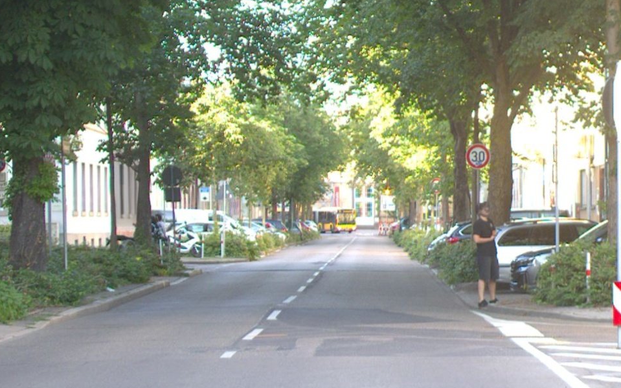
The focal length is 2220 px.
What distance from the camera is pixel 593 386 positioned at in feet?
61.2

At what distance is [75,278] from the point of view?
124 ft

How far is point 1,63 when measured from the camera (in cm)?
3676

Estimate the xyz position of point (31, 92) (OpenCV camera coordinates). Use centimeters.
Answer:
(-474, -171, 3798)

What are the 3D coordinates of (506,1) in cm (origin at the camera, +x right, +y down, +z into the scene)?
(410, -400, 4636)

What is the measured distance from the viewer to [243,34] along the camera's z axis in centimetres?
6160

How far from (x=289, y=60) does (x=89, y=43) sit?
25.8 meters

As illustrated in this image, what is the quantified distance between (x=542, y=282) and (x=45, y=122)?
8932mm

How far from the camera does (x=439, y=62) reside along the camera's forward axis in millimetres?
58413

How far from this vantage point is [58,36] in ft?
122

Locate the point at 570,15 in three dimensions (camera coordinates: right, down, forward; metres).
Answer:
(5.00, -3.40, 42.58)

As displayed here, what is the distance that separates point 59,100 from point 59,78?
42 centimetres

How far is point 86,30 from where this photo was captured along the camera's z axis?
37.7 m

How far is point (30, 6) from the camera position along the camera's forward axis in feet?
125

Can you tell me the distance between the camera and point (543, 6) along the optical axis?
41330 millimetres

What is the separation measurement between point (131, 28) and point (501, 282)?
7847 millimetres
